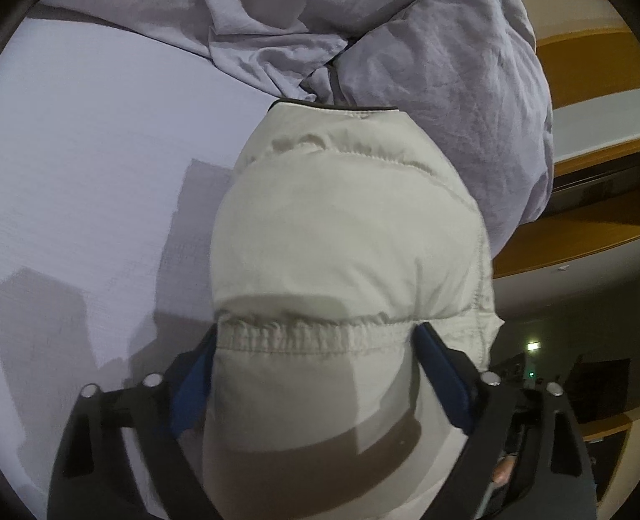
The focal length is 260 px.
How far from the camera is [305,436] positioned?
78mm

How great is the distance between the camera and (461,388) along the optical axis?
0.07 m

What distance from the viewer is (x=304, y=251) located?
91 millimetres

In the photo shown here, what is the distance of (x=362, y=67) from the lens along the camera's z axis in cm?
22.8

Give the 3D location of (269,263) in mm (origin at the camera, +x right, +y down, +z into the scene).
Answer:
(-18, 1, 92)

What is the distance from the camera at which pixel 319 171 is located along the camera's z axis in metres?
0.10

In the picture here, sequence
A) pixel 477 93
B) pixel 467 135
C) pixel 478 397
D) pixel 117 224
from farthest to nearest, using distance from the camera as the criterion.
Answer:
pixel 467 135 → pixel 477 93 → pixel 117 224 → pixel 478 397

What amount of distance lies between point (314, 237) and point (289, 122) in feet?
0.23

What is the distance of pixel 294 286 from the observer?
0.289 ft

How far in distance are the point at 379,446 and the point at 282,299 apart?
2.89 inches

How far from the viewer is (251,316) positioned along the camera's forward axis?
91 millimetres

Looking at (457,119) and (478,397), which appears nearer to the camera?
(478,397)

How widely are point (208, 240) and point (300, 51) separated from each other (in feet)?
0.74

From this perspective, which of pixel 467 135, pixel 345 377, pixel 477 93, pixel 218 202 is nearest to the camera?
pixel 345 377

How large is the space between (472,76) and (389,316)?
282 mm

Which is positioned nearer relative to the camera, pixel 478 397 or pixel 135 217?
pixel 478 397

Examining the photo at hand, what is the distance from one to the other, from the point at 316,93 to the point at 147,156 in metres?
0.22

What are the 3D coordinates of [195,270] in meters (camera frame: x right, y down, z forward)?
(-0.076, 0.007, 0.143)

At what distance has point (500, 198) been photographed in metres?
0.33

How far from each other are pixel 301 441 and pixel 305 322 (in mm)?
47

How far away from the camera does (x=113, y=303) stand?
103 millimetres

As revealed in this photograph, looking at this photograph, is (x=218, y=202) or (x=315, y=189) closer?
(x=315, y=189)

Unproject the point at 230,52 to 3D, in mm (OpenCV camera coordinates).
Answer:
(-88, -202, 176)
